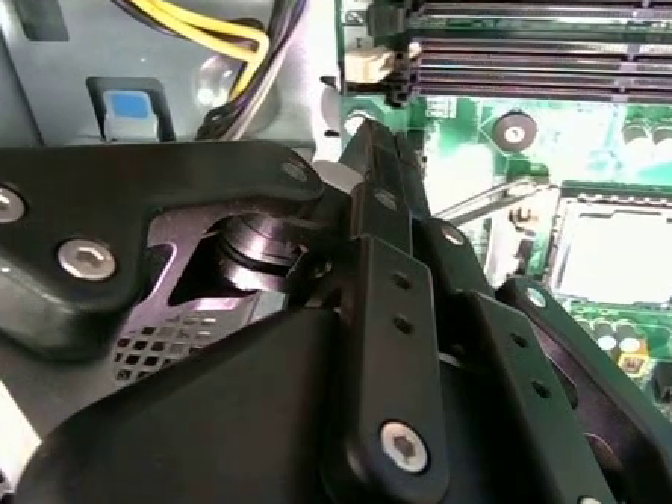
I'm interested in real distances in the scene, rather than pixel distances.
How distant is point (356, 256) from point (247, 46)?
59 mm

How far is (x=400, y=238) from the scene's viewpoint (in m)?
0.121

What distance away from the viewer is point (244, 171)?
4.42 inches

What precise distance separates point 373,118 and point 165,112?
70mm

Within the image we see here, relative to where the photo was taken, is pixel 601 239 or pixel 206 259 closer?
pixel 206 259

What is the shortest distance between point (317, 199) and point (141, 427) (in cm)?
6.8

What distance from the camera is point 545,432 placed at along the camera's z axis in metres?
0.083

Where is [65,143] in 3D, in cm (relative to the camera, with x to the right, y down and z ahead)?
(-9.4, -3.8, 20.9)

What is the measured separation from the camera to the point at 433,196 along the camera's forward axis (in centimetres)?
18.7

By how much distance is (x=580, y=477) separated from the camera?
3.07 inches

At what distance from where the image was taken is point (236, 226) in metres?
0.118

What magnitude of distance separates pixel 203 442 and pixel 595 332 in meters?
0.174

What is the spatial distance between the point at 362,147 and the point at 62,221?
0.094 metres

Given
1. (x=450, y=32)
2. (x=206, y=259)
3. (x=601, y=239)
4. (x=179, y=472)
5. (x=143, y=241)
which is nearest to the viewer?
(x=179, y=472)

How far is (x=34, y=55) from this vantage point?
0.190m

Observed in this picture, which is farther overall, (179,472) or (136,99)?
(136,99)

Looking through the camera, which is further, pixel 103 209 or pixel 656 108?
pixel 656 108

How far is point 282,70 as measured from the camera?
0.589 ft

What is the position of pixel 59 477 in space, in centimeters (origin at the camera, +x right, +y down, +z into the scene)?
(-2.6, 2.1, 5.4)

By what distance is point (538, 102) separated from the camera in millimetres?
163

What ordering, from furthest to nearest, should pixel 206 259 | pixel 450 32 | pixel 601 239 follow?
1. pixel 601 239
2. pixel 450 32
3. pixel 206 259

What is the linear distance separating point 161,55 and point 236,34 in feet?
0.226

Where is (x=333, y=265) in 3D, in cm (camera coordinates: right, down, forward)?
(0.0, 0.3, 11.6)
